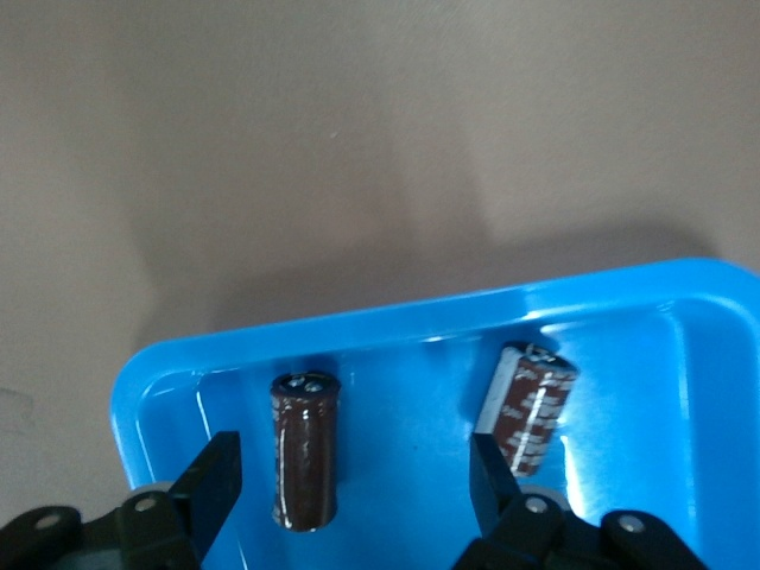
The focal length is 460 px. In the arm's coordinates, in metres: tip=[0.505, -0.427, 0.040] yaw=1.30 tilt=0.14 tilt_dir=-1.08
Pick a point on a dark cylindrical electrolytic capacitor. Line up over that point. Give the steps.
Dark cylindrical electrolytic capacitor: at (304, 398)
Going straight down, the gripper lands at: (371, 409)
Gap right in the picture: about -0.022 m
Gap up in the picture: about 0.017 m
Picture right, in the arm's axes = (cos(yaw), sin(yaw)) = (cos(1.30), sin(1.30)) = (0.267, 0.964)
Picture up, in the arm's axes = (-sin(yaw), cos(yaw)) = (-0.964, 0.267)
Move = gap right * picture right + gap up * picture up = -0.022 * (0.267, 0.964) + 0.017 * (-0.964, 0.267) = (-0.022, -0.017) m
Goal = tip + move = (0.505, -0.427) + (-0.022, -0.017) = (0.483, -0.444) m
Distance to move = sqrt((-0.022)^2 + (-0.017)^2) = 0.028 m
Lined up already (within 0.02 m)? 0.028 >= 0.02, so no
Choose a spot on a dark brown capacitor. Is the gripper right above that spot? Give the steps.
Dark brown capacitor: at (531, 382)
Going straight down, the gripper lands at: (371, 409)
Gap right in the picture: about 0.063 m
Gap up in the picture: about 0.026 m
Picture right, in the arm's axes = (cos(yaw), sin(yaw)) = (cos(1.30), sin(1.30)) = (0.267, 0.964)
Picture up, in the arm's axes = (-sin(yaw), cos(yaw)) = (-0.964, 0.267)
Move = gap right * picture right + gap up * picture up = 0.063 * (0.267, 0.964) + 0.026 * (-0.964, 0.267) = (-0.008, 0.068) m
Goal = tip + move = (0.505, -0.427) + (-0.008, 0.068) = (0.497, -0.359) m
Distance to move = sqrt((-0.008)^2 + 0.068^2) = 0.068 m
Lined up (within 0.02 m)? 0.068 >= 0.02, so no
